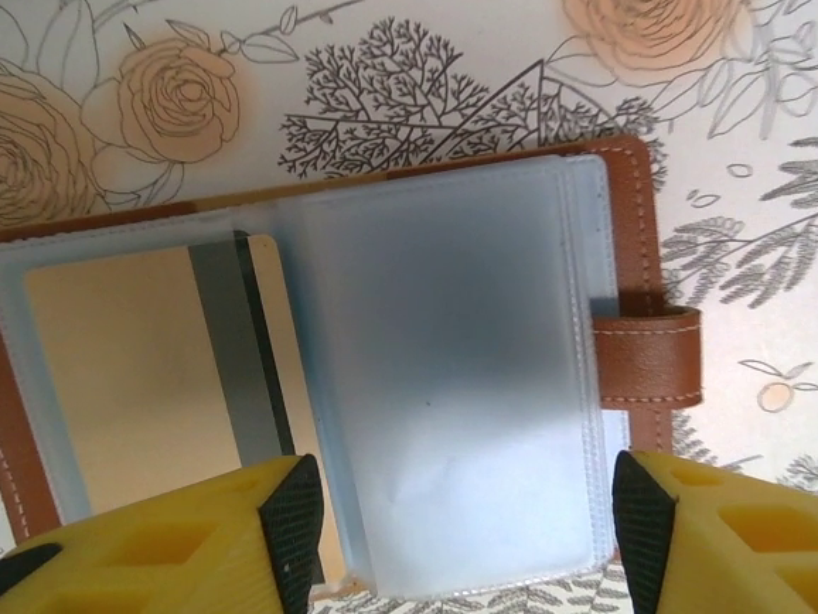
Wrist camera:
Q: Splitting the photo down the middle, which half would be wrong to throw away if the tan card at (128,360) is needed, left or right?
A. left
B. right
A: A
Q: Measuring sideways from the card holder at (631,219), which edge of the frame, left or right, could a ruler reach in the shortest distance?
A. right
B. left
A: A
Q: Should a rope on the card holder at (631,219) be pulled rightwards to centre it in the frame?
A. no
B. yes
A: A
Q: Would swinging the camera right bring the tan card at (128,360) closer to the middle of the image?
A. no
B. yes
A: A
